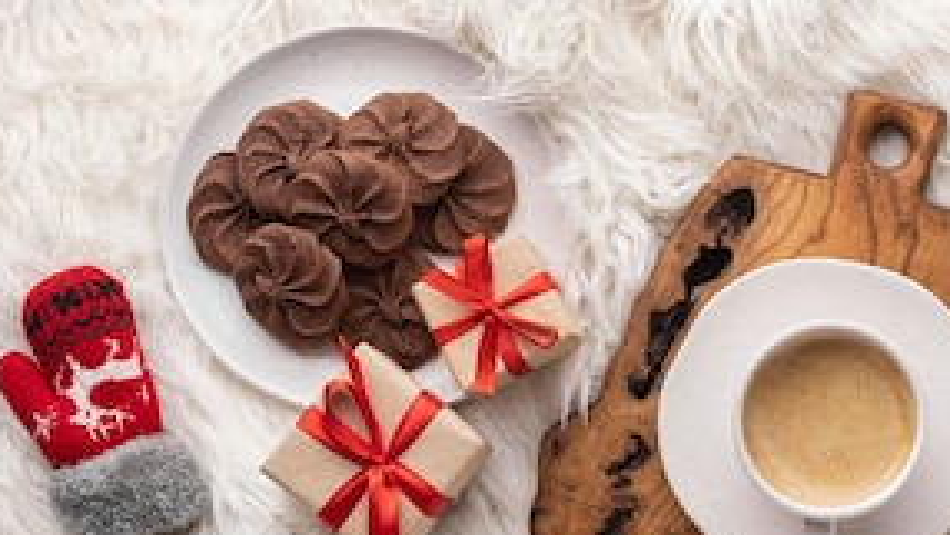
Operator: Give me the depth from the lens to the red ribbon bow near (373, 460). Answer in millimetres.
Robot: It's 882 millimetres away.
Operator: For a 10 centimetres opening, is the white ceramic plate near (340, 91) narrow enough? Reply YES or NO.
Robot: NO
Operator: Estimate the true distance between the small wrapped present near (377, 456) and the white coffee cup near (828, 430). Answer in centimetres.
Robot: I get 20.3 centimetres.
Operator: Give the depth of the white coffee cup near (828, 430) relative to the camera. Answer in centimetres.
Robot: 87.0 centimetres or so.
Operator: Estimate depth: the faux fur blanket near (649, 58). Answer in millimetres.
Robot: It's 923 millimetres away.
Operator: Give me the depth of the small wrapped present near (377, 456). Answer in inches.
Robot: Maybe 34.7 inches.
